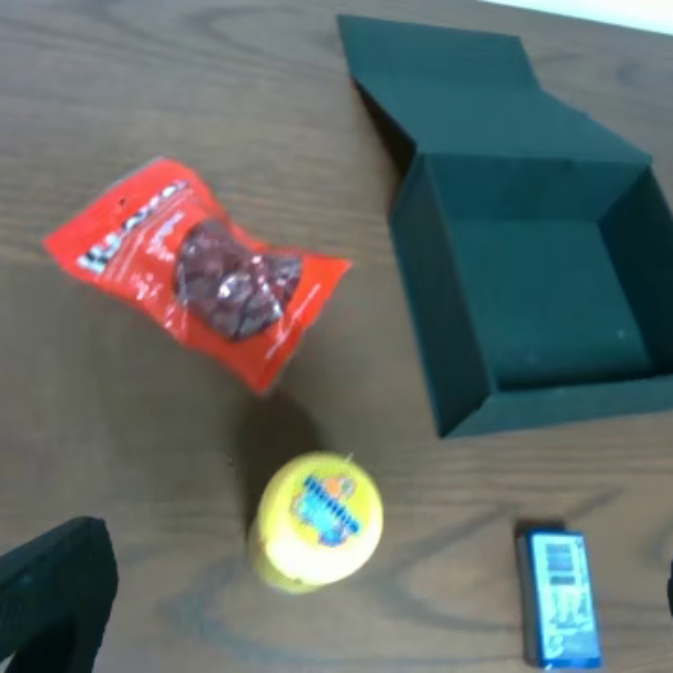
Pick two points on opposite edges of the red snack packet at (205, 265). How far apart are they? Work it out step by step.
Physical span: about 15.8 cm
Edges: (98, 198), (305, 328)
Span in the image = sqrt((305 - 98)^2 + (328 - 198)^2) = 244 px
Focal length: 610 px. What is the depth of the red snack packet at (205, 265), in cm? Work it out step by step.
Distance from the camera = focal length * physical span / span in the image = 610 * 15.8 / 244 = 39.5 cm
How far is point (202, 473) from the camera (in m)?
0.353
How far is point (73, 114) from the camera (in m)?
0.440
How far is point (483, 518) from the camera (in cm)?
38.9
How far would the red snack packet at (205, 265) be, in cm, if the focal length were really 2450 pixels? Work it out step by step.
Distance from the camera = focal length * physical span / span in the image = 2450 * 15.8 / 244 = 158.6 cm
